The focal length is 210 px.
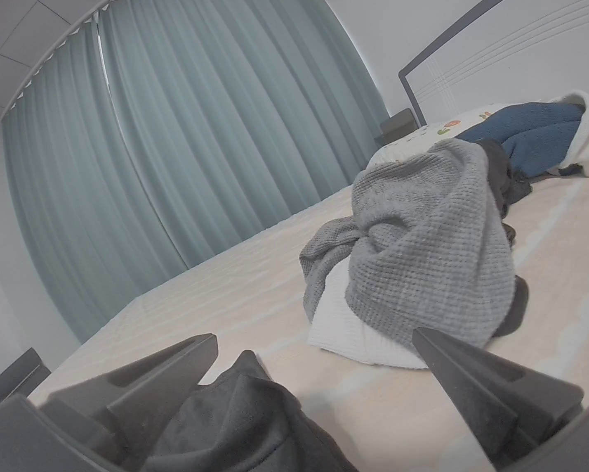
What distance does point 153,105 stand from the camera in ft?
3.720

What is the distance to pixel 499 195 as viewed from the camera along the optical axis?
160 millimetres

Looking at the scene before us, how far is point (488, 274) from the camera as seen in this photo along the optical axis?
0.281ft

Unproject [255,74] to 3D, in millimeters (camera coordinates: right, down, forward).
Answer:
(-263, -1016, 1138)

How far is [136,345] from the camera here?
382 mm

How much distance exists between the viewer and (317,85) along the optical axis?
119.4 centimetres

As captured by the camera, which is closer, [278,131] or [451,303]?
[451,303]

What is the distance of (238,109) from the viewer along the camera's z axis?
3.930 ft

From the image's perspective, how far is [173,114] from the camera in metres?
1.160

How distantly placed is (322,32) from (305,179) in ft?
3.531

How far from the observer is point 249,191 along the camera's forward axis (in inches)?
51.16

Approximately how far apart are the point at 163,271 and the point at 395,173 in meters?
1.585

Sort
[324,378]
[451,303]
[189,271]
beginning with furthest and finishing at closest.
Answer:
[189,271] → [324,378] → [451,303]

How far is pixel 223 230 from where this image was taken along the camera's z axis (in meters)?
1.334

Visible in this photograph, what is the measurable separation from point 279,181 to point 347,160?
47.0cm

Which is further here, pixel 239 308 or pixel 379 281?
pixel 239 308

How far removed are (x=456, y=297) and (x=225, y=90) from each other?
1519 mm

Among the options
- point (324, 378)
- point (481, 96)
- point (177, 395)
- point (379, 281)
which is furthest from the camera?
point (481, 96)

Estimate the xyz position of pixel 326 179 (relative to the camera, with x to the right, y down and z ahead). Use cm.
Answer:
(20.1, -36.4, 132.8)

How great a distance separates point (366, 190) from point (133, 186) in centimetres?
159.5

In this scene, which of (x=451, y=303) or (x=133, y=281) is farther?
(x=133, y=281)

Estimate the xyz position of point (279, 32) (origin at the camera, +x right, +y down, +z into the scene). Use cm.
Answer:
(-12.7, -135.6, 108.4)

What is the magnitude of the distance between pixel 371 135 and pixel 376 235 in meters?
1.450
